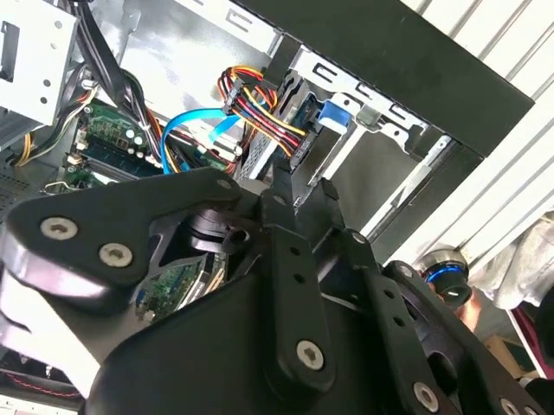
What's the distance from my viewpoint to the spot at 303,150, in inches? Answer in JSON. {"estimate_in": 7.9}
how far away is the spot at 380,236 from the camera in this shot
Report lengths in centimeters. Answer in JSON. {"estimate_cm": 21.9}
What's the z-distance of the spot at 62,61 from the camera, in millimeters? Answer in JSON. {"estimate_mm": 168}
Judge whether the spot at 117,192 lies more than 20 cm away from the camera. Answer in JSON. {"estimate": false}
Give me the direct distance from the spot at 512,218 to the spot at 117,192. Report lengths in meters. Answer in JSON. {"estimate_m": 0.492}
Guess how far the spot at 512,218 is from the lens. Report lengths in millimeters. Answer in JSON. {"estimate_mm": 436}
